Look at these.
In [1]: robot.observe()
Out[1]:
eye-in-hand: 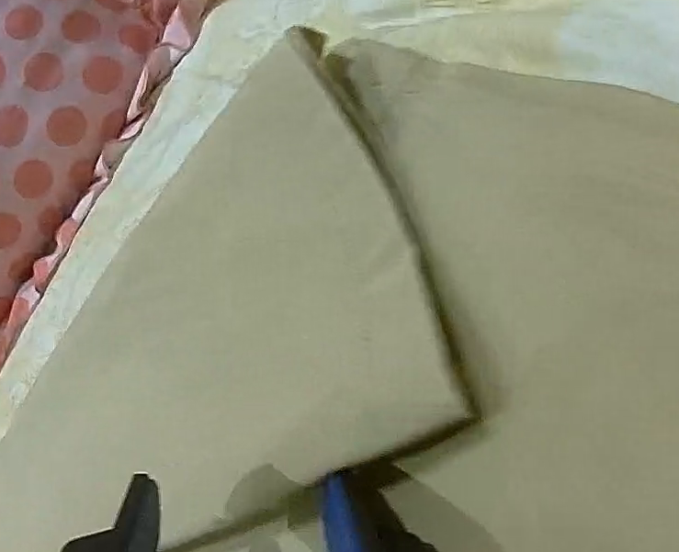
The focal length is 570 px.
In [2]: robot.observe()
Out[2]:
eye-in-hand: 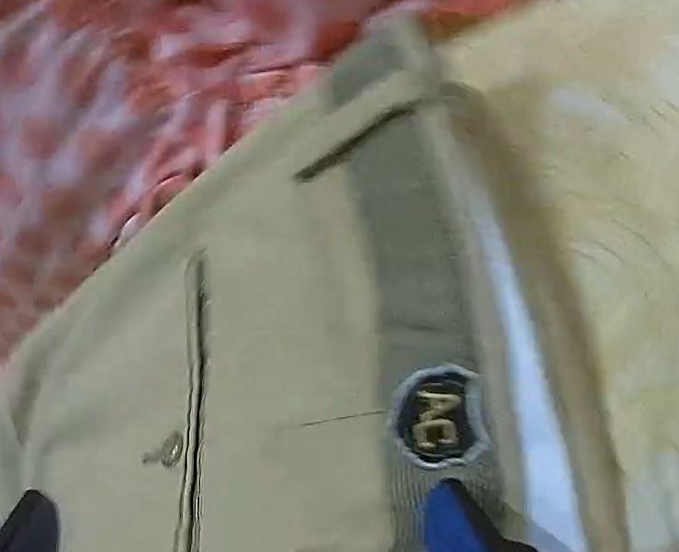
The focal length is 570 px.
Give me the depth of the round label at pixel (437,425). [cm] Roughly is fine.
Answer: I'd say 12cm.
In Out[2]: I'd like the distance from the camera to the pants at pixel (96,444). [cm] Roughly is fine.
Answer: Somewhere near 21cm.
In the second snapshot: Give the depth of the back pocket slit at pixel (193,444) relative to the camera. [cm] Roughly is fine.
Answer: About 17cm.
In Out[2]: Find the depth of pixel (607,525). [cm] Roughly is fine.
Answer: Pixel (607,525) sits about 10cm away.
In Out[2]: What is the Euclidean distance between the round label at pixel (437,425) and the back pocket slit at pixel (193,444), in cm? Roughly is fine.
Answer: About 9cm apart.
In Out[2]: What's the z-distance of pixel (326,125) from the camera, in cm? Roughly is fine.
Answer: 17cm or so.
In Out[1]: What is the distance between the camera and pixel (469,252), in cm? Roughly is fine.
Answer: Roughly 13cm.
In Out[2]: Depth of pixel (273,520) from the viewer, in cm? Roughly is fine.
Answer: I'd say 14cm.
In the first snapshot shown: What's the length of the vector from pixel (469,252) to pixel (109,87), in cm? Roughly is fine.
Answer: ~31cm
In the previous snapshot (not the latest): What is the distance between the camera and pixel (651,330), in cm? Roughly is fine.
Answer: The depth is 10cm.
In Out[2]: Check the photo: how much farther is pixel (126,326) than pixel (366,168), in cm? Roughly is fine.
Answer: Around 7cm deeper.
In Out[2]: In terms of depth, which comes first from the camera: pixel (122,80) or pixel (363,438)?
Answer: Pixel (363,438) is closer to the camera.
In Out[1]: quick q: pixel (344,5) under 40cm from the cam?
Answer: yes
